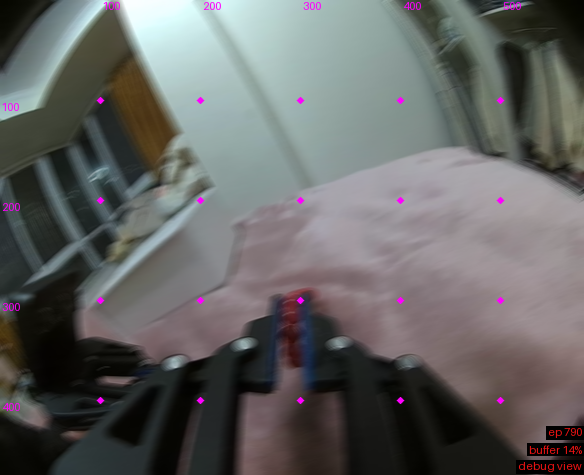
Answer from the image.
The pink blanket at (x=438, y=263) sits 13.9cm from the camera.
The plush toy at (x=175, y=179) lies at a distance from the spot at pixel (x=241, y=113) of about 70.1cm.
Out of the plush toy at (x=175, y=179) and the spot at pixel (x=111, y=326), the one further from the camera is the plush toy at (x=175, y=179).
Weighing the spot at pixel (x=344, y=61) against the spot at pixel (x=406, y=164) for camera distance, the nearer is the spot at pixel (x=406, y=164).
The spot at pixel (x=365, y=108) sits 84.3cm from the camera.
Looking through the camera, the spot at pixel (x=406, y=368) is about 6.1cm away.
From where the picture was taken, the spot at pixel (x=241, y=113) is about 79.7cm away.
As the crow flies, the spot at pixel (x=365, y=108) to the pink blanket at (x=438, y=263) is 96.7cm.
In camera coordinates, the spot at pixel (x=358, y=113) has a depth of 86.0cm.
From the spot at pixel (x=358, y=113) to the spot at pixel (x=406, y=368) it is 105.0cm.
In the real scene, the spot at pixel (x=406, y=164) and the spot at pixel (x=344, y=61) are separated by 79.7cm, point to point.
